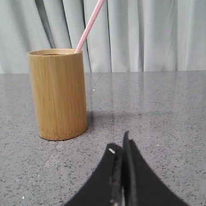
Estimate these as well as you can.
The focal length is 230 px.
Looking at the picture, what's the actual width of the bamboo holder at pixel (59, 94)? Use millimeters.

75 mm

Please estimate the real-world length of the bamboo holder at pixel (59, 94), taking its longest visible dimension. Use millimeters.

150 mm

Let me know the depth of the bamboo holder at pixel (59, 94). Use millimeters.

331 mm

